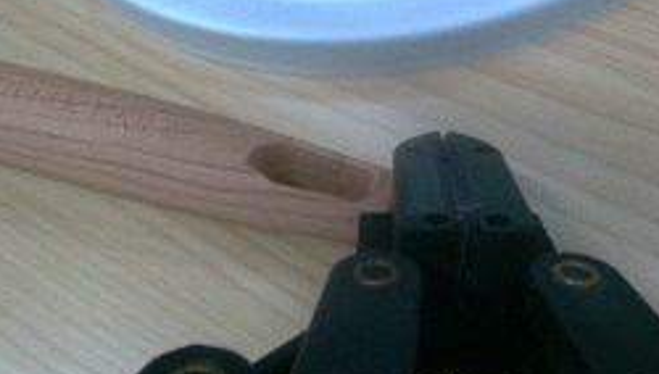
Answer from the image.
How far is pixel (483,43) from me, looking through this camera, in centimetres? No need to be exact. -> 12 centimetres
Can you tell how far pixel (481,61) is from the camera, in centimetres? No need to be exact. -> 13 centimetres
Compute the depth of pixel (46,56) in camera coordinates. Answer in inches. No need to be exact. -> 6 inches
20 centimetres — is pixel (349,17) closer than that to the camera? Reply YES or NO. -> YES
